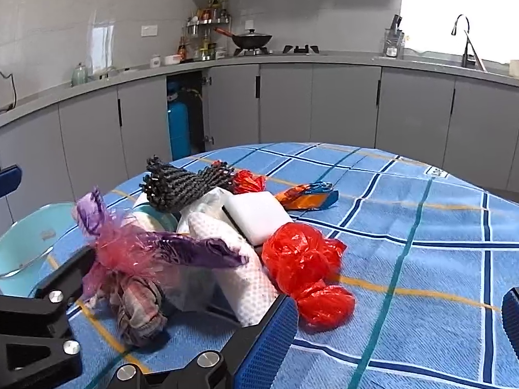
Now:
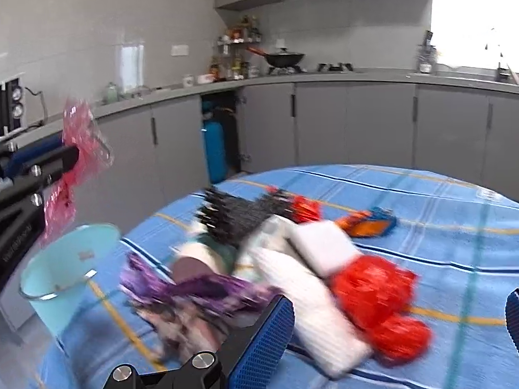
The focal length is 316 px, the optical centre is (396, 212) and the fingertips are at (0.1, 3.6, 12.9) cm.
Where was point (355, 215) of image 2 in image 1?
[295, 189]
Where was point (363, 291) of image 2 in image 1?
[285, 256]
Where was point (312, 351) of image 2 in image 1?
[238, 313]
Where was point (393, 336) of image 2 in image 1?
[314, 302]
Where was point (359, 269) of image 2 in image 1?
[285, 235]
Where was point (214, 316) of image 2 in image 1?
[147, 277]
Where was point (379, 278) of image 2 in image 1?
[302, 244]
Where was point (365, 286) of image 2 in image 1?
[288, 251]
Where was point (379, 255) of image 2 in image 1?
[312, 225]
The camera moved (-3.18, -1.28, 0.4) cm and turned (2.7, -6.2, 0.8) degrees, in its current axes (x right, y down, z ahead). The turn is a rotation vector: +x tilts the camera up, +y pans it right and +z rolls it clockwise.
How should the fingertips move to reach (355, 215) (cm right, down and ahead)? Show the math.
Same point in image 1: (295, 189)
Lens distortion: too large to triangulate
Depth by eye ≈ 37.2 cm
Right of the camera = (x - centre x) * depth / focal length = (355 - 396) * 37.2 / 316 = -4.8 cm
Down from the camera = (y - centre y) * depth / focal length = (215 - 212) * 37.2 / 316 = 0.4 cm
From the fingertips = (right, down, depth) - fingertips = (-4.8, 0.4, 37.2) - (0.1, 3.6, 12.9) = (-4.9, -3.2, 24.3) cm
Between the fingers? no
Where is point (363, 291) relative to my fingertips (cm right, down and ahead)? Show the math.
Same point in image 1: (285, 256)
Lens distortion: too large to triangulate
Depth by eye ≈ 21.4 cm
Right of the camera ≈ -2.3 cm
Down from the camera ≈ 5.5 cm
From the fingertips = (right, down, depth) - fingertips = (-2.3, 5.5, 21.4) - (0.1, 3.6, 12.9) = (-2.4, 1.9, 8.5) cm
Between the fingers? no
